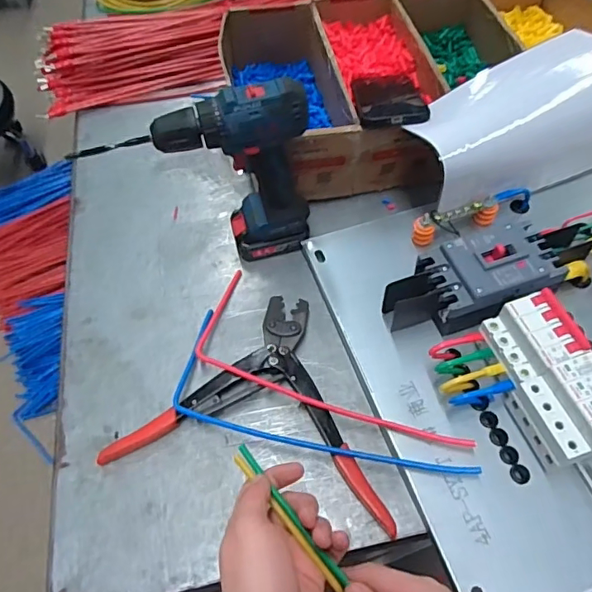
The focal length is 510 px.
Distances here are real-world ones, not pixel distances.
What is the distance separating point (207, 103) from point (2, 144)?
1.298 metres

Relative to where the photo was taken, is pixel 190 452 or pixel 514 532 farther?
pixel 190 452

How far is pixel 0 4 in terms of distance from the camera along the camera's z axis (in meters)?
2.077

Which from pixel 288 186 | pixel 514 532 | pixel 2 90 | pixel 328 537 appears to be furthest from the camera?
pixel 2 90

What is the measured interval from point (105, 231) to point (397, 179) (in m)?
0.403

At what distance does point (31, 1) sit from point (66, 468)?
7.588 feet

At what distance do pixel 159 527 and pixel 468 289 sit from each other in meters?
0.374

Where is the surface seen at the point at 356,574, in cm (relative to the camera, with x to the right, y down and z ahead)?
(4.6, 21.3, 39.3)

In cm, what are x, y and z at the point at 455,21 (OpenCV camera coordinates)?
(25.4, -43.6, 81.3)

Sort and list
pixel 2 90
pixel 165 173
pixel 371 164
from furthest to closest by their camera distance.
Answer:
pixel 2 90, pixel 165 173, pixel 371 164

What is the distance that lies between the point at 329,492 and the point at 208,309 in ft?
0.822

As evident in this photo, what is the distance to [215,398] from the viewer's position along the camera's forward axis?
0.532m

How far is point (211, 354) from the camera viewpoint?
569mm

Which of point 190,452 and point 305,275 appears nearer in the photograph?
point 190,452

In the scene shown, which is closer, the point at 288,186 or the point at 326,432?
the point at 326,432

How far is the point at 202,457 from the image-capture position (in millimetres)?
507

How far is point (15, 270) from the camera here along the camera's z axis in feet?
3.687

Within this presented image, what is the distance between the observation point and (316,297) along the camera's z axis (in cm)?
60.5

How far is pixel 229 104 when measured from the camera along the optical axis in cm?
48.7

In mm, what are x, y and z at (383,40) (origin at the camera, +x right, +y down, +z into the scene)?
(133, -389, 777)

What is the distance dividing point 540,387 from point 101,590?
0.427 m

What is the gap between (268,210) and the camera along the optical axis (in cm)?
62.6

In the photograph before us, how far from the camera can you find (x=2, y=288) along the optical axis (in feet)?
3.578
